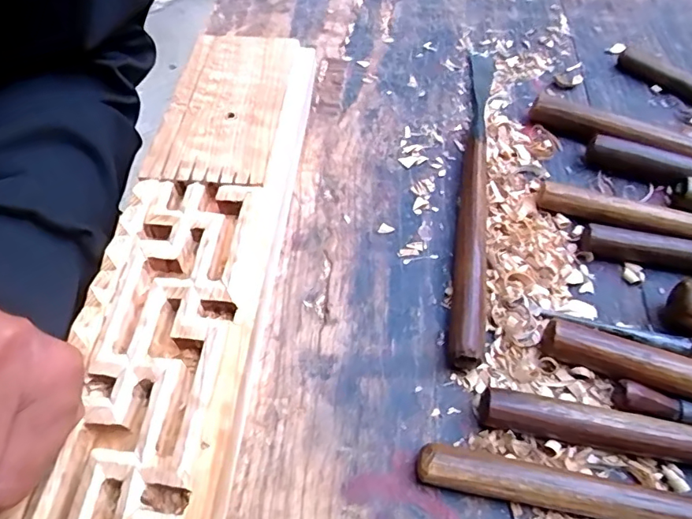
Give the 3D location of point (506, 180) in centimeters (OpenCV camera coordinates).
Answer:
(10.1, -5.0, 30.8)

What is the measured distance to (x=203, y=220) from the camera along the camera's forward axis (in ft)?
0.85

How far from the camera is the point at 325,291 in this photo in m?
0.27

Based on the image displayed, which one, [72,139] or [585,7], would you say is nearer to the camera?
[72,139]

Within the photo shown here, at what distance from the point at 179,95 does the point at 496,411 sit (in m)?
0.26

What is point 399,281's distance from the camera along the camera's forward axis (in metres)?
0.27

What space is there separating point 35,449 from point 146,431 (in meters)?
0.04

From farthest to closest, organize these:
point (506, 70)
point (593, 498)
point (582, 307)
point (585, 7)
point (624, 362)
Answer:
point (585, 7), point (506, 70), point (582, 307), point (624, 362), point (593, 498)

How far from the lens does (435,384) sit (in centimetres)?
24.1

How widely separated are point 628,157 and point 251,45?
0.26 m

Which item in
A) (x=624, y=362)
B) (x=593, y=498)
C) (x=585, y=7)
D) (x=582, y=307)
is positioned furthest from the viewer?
(x=585, y=7)

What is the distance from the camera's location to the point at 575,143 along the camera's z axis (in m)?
0.34

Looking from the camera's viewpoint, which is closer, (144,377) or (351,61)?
(144,377)

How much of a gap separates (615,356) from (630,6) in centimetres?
35.8

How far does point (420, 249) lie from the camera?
285mm

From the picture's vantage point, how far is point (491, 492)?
0.20 meters

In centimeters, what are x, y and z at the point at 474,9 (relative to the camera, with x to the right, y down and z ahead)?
(11.3, -21.9, 43.2)

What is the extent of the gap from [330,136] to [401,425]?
0.648 ft

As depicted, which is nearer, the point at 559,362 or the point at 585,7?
the point at 559,362

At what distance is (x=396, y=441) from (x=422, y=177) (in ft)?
0.55

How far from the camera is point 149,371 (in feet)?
0.70

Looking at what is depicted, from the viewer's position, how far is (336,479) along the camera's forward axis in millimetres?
216

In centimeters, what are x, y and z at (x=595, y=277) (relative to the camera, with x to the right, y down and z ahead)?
(14.0, 1.0, 27.5)
